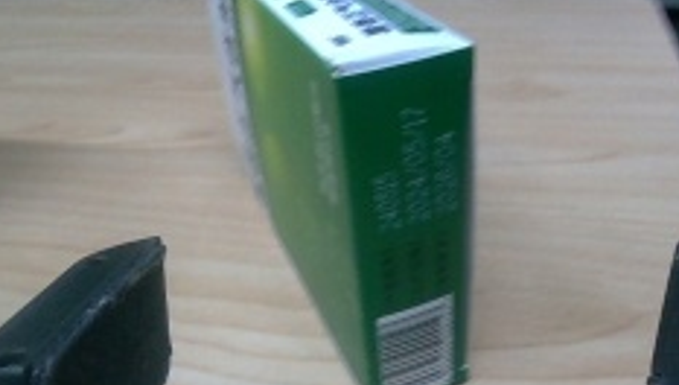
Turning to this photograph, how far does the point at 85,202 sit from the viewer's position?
26.4 centimetres

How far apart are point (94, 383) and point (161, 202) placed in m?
0.192

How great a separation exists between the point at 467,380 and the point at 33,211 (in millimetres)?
191

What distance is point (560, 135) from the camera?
0.280 metres

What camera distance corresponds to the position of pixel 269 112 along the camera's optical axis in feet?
0.576

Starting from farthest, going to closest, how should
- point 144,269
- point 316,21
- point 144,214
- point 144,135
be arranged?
point 144,135, point 144,214, point 316,21, point 144,269

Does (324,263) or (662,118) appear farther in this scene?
(662,118)

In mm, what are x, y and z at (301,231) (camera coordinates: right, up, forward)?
(-11, -11, 180)

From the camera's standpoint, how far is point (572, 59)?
35.3cm

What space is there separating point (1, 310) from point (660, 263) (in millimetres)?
216

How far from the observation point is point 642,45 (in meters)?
0.365

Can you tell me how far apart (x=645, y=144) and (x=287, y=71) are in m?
0.187

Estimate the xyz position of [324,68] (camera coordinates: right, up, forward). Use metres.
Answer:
(-0.003, 0.022, 0.116)

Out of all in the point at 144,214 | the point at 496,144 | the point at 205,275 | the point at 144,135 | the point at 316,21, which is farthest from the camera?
the point at 144,135

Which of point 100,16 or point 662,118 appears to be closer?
point 662,118

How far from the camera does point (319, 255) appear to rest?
165 mm

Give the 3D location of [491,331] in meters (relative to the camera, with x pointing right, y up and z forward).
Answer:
(0.044, -0.040, 0.181)

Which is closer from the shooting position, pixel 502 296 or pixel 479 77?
pixel 502 296

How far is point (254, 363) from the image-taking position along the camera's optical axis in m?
0.178

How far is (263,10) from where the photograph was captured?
6.02 inches

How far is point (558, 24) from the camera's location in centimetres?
40.6

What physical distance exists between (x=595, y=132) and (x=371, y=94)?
196 millimetres
